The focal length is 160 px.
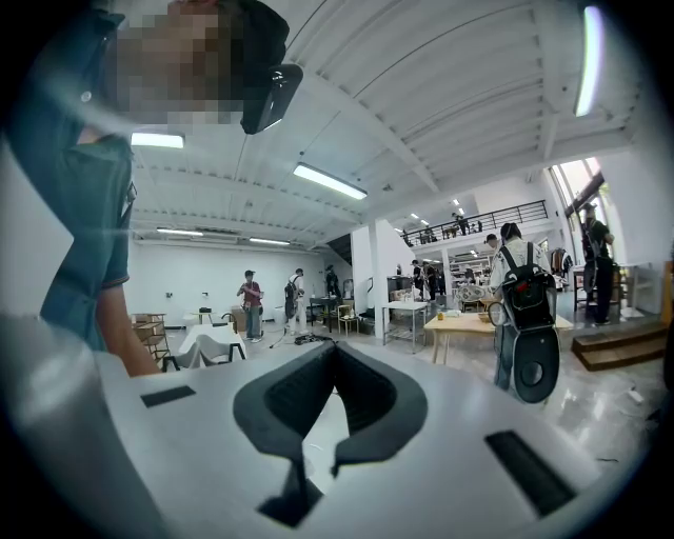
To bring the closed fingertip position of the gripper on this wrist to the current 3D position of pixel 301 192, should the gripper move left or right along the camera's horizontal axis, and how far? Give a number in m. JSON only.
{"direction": "left", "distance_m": 0.678}

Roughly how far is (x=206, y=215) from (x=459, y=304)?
18.942 feet

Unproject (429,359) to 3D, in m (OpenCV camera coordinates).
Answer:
(1.358, 1.424, 2.022)

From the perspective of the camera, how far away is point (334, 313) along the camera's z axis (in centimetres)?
416.8

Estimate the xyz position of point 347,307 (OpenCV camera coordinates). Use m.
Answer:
(0.188, 1.083, 4.007)

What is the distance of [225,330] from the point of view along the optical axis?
216.1 cm

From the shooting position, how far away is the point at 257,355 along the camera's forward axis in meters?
2.493

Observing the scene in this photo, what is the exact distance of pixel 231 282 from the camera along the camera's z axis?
4.400 meters

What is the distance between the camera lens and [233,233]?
4111 millimetres

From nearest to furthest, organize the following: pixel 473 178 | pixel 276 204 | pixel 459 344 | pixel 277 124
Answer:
pixel 277 124
pixel 473 178
pixel 459 344
pixel 276 204

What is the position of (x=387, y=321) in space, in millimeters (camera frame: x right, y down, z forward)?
(1031, 1215, 3281)

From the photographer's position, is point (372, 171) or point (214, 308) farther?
point (214, 308)

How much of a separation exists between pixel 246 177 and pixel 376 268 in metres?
2.954

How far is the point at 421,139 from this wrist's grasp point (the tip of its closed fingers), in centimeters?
235.9

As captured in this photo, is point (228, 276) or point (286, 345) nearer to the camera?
point (286, 345)

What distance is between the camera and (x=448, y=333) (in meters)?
1.289

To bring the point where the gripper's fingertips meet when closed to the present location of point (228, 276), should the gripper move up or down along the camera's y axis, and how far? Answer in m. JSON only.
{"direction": "down", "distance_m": 0.271}

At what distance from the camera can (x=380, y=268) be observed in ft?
10.946

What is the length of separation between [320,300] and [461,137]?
4.437 metres

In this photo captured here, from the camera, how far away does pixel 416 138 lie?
1505 millimetres

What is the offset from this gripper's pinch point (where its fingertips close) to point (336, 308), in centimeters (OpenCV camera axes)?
(-7.9, 108.9, 401.3)

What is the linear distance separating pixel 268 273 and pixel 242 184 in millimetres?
3341

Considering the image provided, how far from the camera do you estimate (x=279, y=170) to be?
201.3cm

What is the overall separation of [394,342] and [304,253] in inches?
159.32

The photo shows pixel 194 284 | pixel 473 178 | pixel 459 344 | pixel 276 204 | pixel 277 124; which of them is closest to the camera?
pixel 277 124

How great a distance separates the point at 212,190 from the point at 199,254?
9.533ft
